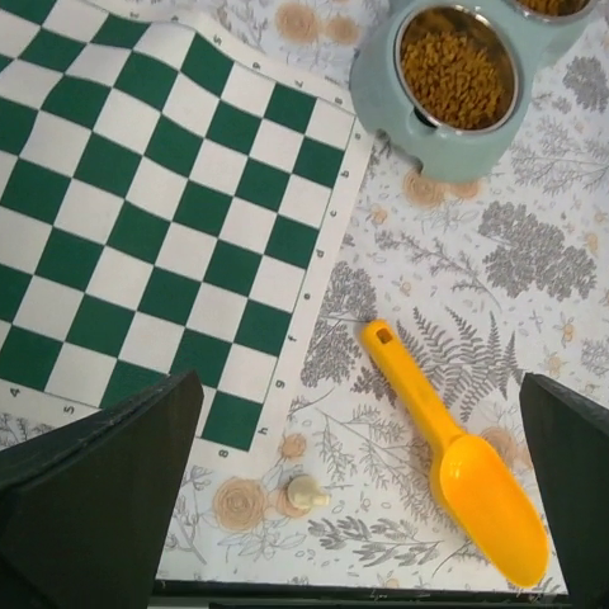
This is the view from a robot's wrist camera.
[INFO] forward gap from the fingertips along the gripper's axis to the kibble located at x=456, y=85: 37.0 cm
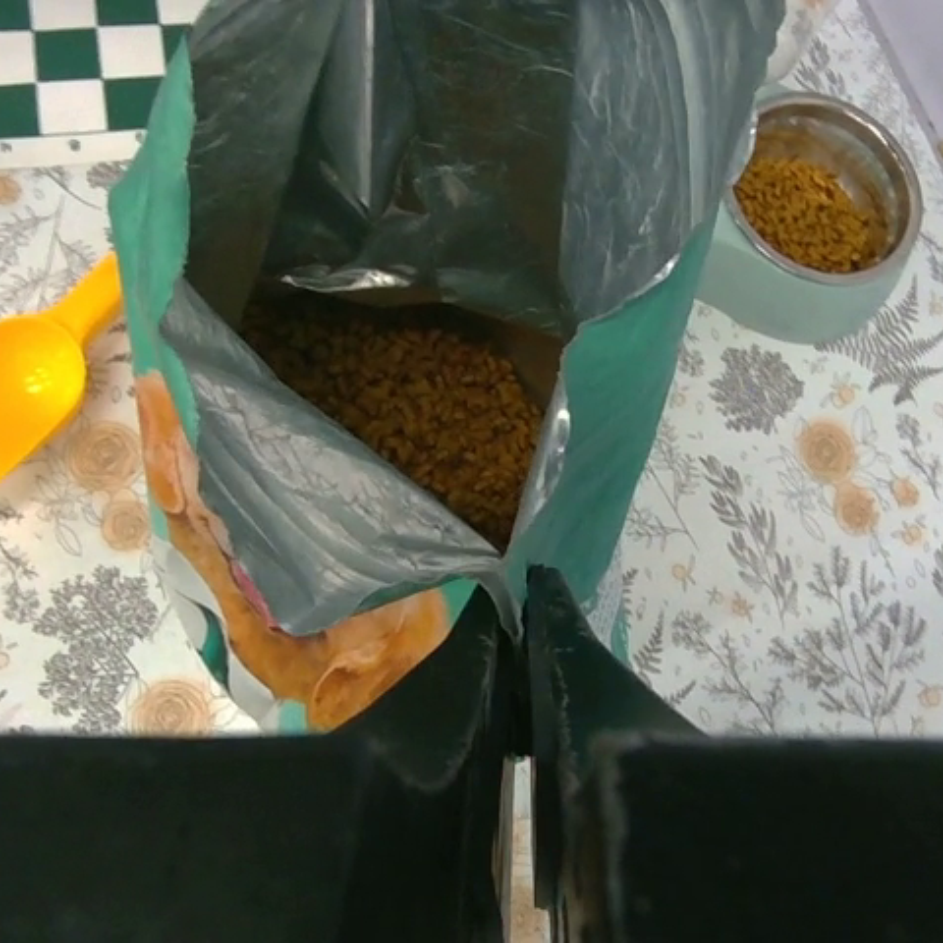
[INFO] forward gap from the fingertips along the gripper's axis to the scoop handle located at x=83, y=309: 27.2 cm
